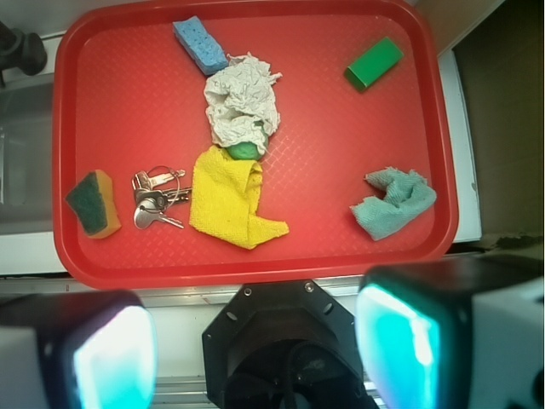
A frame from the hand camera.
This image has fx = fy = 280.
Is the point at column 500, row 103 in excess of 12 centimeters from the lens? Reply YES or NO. YES
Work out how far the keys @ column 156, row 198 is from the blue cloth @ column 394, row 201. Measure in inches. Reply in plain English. The distance from the keys @ column 156, row 198 to the blue cloth @ column 394, row 201 is 9.2 inches.
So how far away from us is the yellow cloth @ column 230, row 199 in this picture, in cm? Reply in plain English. The estimated depth of the yellow cloth @ column 230, row 199 from the camera is 27.5 centimeters.
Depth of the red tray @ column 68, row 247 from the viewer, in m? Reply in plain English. Measured from the camera, the red tray @ column 68, row 247 is 0.269 meters away.
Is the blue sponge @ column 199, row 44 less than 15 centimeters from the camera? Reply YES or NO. NO
